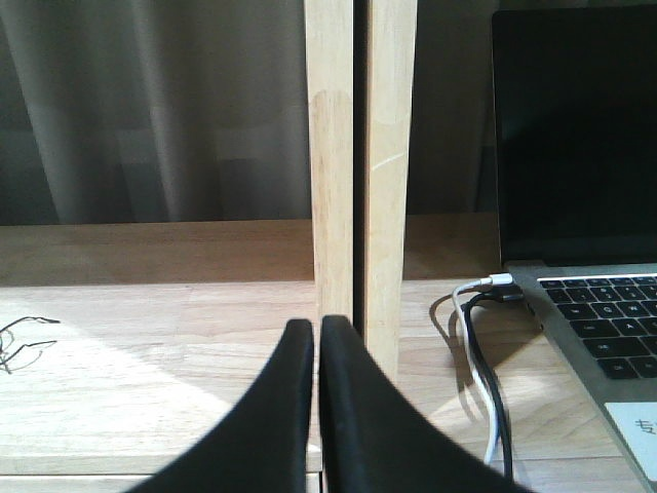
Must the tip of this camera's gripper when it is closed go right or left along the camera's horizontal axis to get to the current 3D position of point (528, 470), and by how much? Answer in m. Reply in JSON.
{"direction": "right", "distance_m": 0.116}

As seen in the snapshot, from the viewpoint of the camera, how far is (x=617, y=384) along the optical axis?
1.023ft

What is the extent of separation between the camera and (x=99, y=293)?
441mm

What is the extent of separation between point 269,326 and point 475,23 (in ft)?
1.262

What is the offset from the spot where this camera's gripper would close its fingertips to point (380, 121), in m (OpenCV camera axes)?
(0.026, -0.073, 0.090)

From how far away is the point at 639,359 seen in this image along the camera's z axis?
32.9 centimetres

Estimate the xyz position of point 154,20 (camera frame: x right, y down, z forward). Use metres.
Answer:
(-0.171, -0.217, 0.538)

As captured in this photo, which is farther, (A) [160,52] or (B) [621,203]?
(A) [160,52]

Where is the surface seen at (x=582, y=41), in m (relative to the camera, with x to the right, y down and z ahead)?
(0.226, -0.157, 0.436)

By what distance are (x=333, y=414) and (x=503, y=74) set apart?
16.82 inches

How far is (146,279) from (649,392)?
1.269 feet

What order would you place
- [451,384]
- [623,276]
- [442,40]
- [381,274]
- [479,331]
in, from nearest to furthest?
[381,274] → [451,384] → [479,331] → [623,276] → [442,40]

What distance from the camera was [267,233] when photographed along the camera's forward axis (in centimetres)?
53.3

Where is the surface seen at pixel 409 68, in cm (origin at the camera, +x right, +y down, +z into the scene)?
(3.7, -6.2, 20.1)

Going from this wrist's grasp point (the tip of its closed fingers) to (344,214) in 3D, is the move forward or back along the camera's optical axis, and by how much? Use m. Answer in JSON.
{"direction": "forward", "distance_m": 0.105}

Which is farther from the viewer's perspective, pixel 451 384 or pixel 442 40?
pixel 442 40

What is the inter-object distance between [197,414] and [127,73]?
42.0 cm

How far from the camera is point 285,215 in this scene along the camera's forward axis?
648mm

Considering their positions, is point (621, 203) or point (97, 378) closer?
point (97, 378)

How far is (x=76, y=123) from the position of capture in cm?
59.2

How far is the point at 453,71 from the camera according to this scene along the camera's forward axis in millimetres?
563

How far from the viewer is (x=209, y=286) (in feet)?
1.457

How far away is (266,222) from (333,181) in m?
0.345

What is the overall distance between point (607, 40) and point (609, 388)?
0.963 feet

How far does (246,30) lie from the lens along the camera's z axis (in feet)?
1.828

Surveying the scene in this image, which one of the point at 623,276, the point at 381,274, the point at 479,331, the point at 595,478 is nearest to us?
the point at 381,274

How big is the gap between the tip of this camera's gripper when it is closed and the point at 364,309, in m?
0.139
